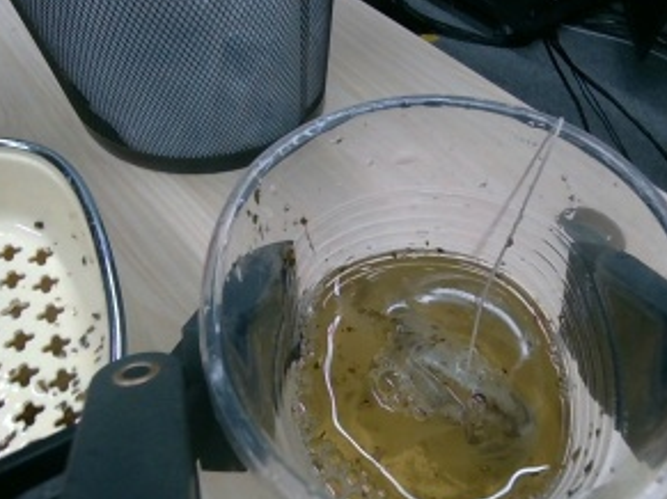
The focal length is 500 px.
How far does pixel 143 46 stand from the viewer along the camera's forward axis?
28.7 centimetres

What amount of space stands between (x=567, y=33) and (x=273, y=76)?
69.74 inches

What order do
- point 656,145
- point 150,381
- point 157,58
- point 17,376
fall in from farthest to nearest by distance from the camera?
point 656,145, point 157,58, point 17,376, point 150,381

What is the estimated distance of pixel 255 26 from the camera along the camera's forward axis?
0.293 m

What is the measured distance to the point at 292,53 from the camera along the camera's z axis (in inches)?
12.47

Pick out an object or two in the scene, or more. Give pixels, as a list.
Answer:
- clear plastic cup (452, 312)

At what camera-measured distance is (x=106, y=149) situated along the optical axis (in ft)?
1.193

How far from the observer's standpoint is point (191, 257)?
0.311m

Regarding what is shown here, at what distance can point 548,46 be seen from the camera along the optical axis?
5.374ft

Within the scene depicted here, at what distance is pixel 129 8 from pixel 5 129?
171 mm

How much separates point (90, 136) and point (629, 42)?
191.9cm

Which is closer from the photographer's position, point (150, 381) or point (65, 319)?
point (150, 381)

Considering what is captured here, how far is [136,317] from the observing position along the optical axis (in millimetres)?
285

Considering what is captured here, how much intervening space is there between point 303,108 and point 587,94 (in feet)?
4.737

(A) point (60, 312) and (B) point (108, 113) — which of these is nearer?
(A) point (60, 312)

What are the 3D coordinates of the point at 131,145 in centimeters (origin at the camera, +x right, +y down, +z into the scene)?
(-13.4, -7.0, 34.9)

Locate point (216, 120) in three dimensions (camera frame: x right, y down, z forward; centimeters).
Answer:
(-7.3, -8.3, 32.6)

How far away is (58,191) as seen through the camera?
17.3cm
